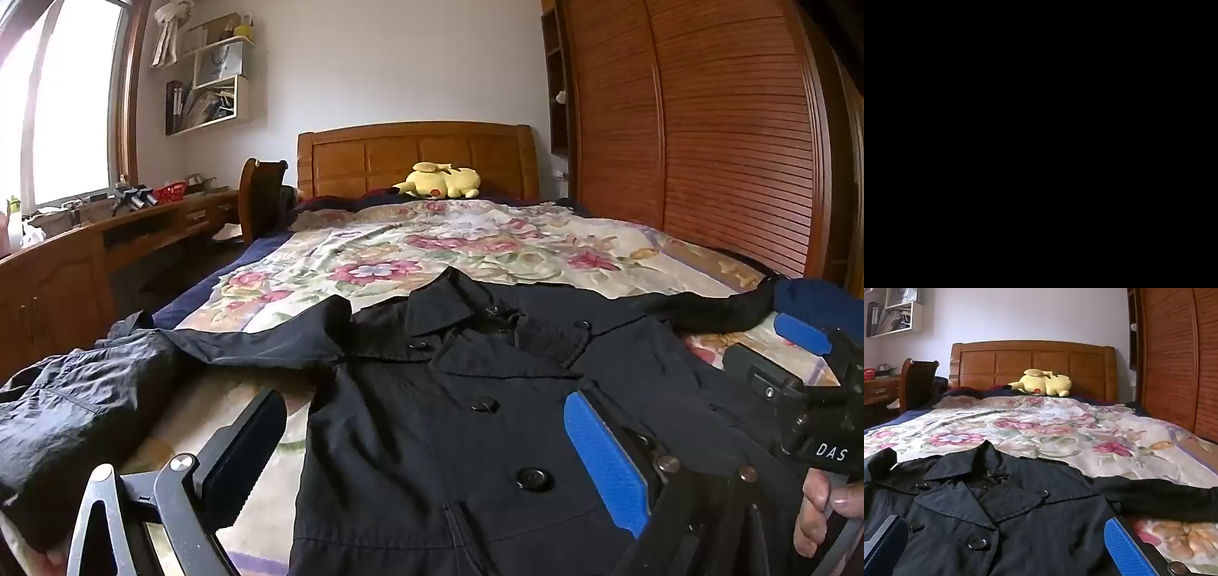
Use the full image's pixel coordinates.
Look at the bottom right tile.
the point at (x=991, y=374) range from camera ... 1.87 meters
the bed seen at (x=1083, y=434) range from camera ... 0.85 meters
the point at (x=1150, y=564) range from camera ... 0.07 meters
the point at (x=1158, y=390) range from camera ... 1.36 meters
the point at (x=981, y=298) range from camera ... 1.83 meters
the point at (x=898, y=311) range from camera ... 1.64 meters
